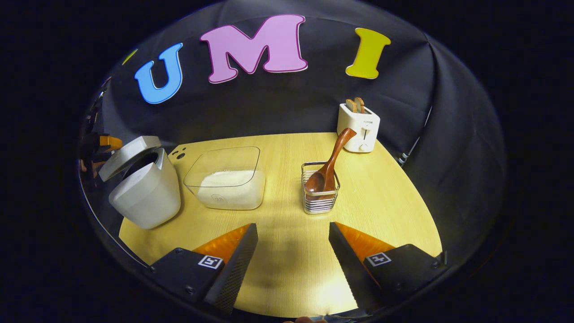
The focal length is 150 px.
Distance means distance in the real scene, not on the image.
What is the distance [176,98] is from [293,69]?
1.706ft

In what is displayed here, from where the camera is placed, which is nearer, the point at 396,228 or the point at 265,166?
the point at 396,228

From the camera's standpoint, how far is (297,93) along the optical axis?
0.50 meters

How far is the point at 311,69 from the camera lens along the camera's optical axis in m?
0.41

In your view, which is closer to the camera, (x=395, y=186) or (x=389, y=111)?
(x=395, y=186)

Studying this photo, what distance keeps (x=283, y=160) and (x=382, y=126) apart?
54.3 cm

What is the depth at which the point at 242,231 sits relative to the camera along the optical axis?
0.399ft

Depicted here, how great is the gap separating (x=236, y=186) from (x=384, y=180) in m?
0.45

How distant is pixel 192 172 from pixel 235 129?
0.37 meters

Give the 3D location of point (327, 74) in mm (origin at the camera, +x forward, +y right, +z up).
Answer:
(425, 147, 391)

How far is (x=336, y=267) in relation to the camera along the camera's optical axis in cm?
22.1

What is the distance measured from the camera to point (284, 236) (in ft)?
0.98

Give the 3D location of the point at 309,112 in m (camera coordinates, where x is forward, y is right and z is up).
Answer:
(0.585, 0.094, 0.262)

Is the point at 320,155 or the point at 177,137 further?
the point at 177,137

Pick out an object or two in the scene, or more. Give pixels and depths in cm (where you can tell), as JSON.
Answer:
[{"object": "white rounded plastic rice cooker", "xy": [146, 193]}, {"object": "white two-slot toaster", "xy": [359, 125], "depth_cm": 43.4}, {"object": "pale wooden tabletop", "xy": [287, 251], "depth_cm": 26.6}, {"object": "reddish-brown wooden spoon", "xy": [329, 161], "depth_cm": 32.3}, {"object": "small wire chopstick holder", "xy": [319, 194]}]

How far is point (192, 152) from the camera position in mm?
615

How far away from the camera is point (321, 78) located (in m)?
0.44

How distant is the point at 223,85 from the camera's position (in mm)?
427
